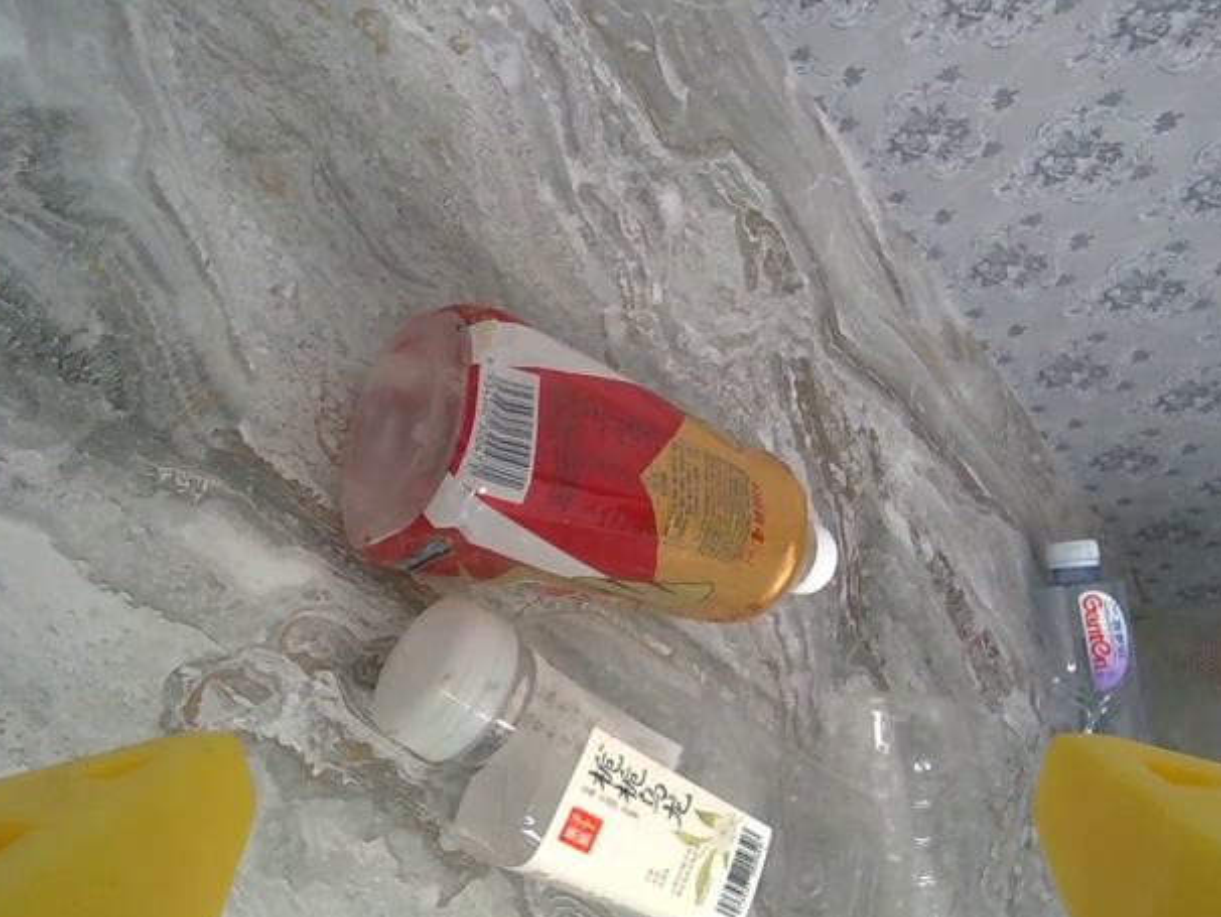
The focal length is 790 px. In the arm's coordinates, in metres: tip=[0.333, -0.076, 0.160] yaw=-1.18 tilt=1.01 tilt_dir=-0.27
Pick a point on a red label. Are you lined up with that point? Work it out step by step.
Red label: at (583, 827)
Spot straight below the gripper: (228, 742)
Offset right in the image ≈ 0.076 m
Offset up in the image ≈ -0.021 m
Image right, in the arm's axes = (cos(yaw), sin(yaw)) = (cos(-1.18), sin(-1.18)) = (0.381, -0.925)
Image up, in the arm's axes = (-sin(yaw), cos(yaw)) = (0.925, 0.381)
Move = offset right · image right + offset up · image up = 0.076 · (0.381, -0.925) + (-0.021) · (0.925, 0.381) = (0.010, -0.078) m
Target = tip + move = (0.333, -0.076) + (0.010, -0.078) = (0.343, -0.154) m
Distance to move = √(0.010² + (-0.078)²) = 0.079 m
Lined up (within 0.02 m)? 0.079 ≥ 0.02, so no
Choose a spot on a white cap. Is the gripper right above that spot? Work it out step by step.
White cap: at (448, 680)
Spot straight below the gripper: (228, 742)
Offset right in the image ≈ 0.037 m
Offset up in the image ≈ 0.015 m
Image right, in the arm's axes = (cos(yaw), sin(yaw)) = (cos(-1.18), sin(-1.18)) = (0.381, -0.925)
Image up, in the arm's axes = (-sin(yaw), cos(yaw)) = (0.925, 0.381)
Move = offset right · image right + offset up · image up = 0.037 · (0.381, -0.925) + 0.015 · (0.925, 0.381) = (0.028, -0.029) m
Target = tip + move = (0.333, -0.076) + (0.028, -0.029) = (0.361, -0.105) m
Distance to move = √(0.028² + (-0.029)²) = 0.040 m
Lined up (within 0.02 m)? 0.040 ≥ 0.02, so no
